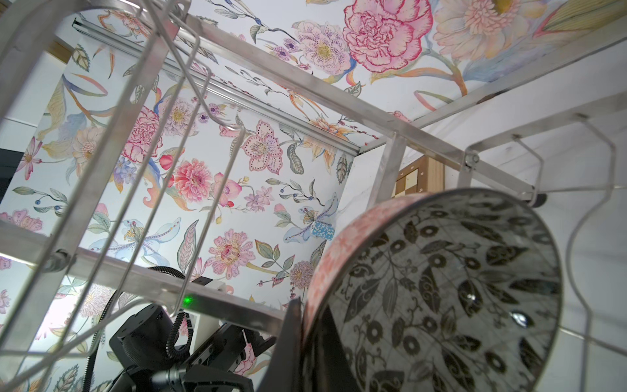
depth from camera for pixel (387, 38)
Pixel (387, 38) sits about 338 millimeters away.
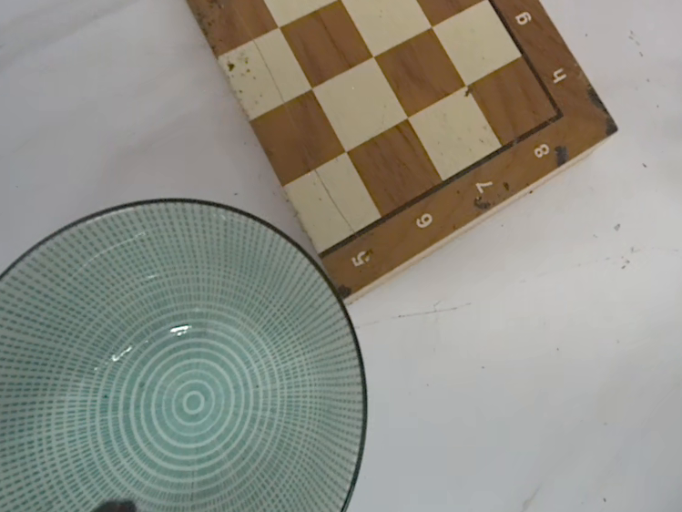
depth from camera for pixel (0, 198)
Pixel (0, 198) sits about 252 millimeters away.
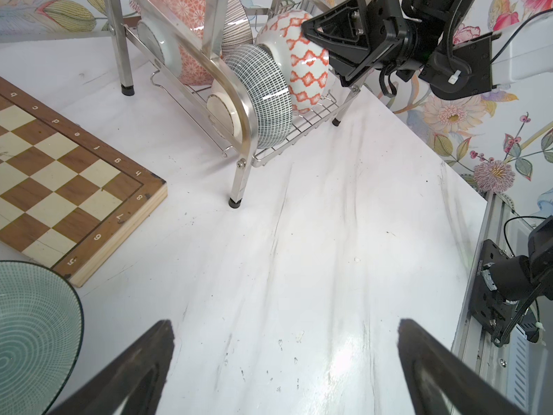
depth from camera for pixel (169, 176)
Pixel (169, 176) sits about 312 millimeters away.
